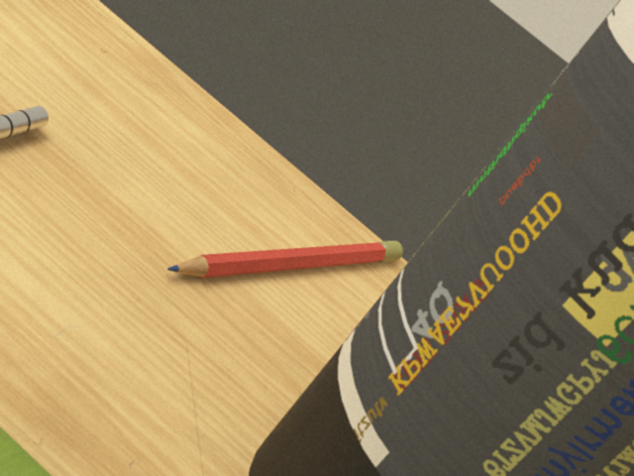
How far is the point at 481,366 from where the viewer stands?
0.201 m

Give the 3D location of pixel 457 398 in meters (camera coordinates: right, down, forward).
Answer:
(0.027, 0.030, 0.205)

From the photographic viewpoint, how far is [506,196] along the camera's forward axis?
20.3 cm

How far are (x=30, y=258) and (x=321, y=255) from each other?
101 mm

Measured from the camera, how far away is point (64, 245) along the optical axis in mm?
283

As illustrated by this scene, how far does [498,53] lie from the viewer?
4135 millimetres

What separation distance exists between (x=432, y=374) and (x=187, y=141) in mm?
176

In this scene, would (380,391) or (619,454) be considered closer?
(619,454)

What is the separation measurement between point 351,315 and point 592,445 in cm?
14.6

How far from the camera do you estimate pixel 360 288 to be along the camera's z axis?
1.156 feet

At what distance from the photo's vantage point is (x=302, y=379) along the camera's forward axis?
0.298m

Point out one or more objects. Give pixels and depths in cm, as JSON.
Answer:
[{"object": "pencil", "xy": [287, 259], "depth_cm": 32.8}]

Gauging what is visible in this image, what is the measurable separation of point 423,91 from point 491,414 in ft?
10.411

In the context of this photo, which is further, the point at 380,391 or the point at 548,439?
the point at 380,391

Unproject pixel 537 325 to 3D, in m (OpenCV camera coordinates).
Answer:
(0.040, 0.016, 0.194)

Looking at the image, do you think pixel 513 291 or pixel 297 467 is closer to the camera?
pixel 513 291

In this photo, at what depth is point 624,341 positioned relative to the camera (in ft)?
0.613

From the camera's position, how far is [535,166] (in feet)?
0.652
